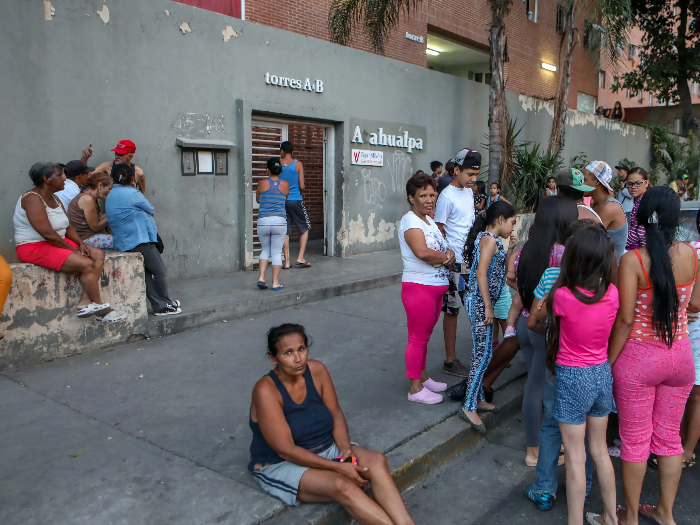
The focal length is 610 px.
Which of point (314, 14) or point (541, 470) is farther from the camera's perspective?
point (314, 14)

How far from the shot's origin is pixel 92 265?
18.1ft

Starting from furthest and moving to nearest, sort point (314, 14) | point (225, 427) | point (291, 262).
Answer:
1. point (314, 14)
2. point (291, 262)
3. point (225, 427)

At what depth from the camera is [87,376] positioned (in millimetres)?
5061

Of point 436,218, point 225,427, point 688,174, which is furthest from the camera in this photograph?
point 688,174

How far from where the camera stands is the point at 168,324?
20.3 ft

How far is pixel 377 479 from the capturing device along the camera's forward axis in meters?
3.07

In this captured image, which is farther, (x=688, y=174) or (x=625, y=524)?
(x=688, y=174)

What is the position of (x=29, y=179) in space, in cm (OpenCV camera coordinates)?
(-342, -89, 679)

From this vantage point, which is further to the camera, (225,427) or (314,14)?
(314,14)

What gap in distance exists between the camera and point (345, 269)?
928 cm

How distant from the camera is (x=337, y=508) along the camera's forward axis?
3166mm

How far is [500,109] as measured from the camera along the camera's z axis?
1215 centimetres

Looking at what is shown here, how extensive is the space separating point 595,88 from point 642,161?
4.97 metres

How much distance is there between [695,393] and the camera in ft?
12.0

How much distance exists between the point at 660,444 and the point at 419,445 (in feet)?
4.76

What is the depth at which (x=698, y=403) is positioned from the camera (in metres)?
3.68

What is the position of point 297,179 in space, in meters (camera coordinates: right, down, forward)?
(-0.76, -1.22, 9.03)

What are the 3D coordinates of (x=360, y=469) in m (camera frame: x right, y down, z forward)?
(0.06, 1.04, 3.07)

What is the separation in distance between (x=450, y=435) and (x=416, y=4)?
9.66 meters

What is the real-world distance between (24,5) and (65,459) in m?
5.12

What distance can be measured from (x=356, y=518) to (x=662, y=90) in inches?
925

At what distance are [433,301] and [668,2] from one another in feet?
76.2
